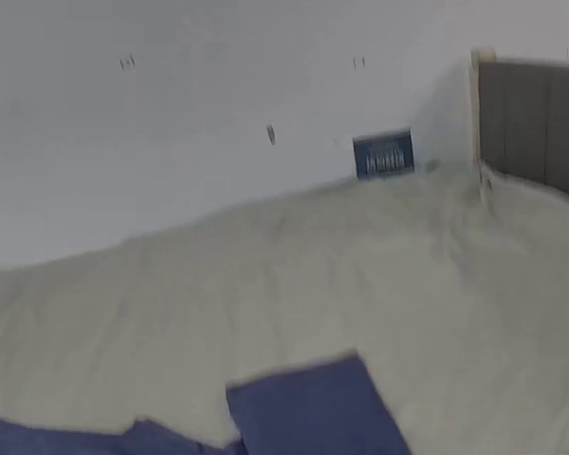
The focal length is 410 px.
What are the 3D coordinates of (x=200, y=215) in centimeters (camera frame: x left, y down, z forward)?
(24.8, -3.7, 118.3)

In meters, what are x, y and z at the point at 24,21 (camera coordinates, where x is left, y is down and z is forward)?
(0.734, -0.594, 0.916)

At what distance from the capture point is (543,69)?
28.81 inches

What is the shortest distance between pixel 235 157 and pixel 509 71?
76.0 centimetres

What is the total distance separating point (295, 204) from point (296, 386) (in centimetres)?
65.5

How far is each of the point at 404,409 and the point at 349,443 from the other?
0.079m

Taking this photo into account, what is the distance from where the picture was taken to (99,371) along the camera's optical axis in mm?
572

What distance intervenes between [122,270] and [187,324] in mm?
365

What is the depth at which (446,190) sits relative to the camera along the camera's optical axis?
3.049 ft

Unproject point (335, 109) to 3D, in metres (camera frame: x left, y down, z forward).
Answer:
(-0.138, -0.335, 1.112)

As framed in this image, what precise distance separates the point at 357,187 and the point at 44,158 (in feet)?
2.969

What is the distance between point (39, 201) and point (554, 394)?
1.321m

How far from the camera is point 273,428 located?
408 millimetres

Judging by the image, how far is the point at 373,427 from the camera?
38.3cm

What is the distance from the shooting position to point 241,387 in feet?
1.552

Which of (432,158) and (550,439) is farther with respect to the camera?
(432,158)

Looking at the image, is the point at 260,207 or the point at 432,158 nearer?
the point at 260,207

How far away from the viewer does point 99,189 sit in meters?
1.121

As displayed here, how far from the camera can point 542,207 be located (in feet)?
2.336

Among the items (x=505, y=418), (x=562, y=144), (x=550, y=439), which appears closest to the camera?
(x=550, y=439)

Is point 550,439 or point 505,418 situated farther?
point 505,418

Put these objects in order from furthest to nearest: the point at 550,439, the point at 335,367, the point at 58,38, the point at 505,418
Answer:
the point at 58,38, the point at 335,367, the point at 505,418, the point at 550,439

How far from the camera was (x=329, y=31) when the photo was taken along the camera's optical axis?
103.2 centimetres
